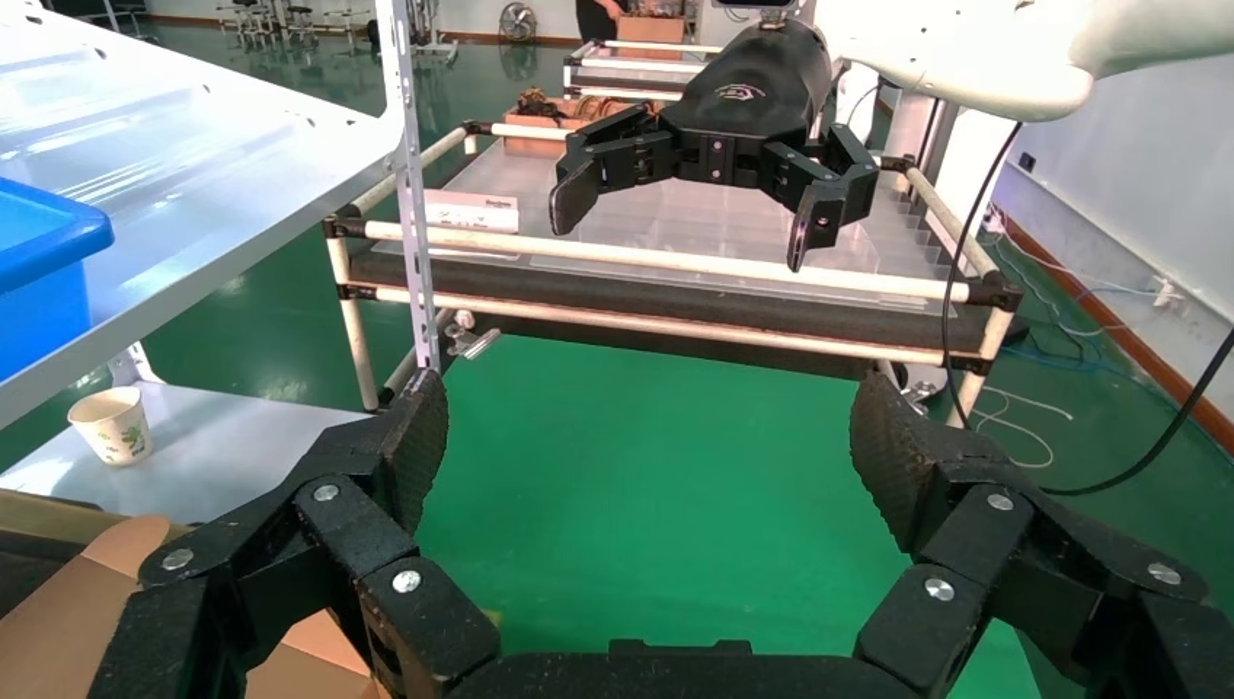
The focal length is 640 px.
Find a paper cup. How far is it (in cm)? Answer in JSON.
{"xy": [109, 414], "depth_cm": 77.9}
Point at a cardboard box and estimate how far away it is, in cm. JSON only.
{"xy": [57, 629], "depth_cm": 39.8}
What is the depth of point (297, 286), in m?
2.610
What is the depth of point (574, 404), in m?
0.768
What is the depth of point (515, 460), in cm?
68.5
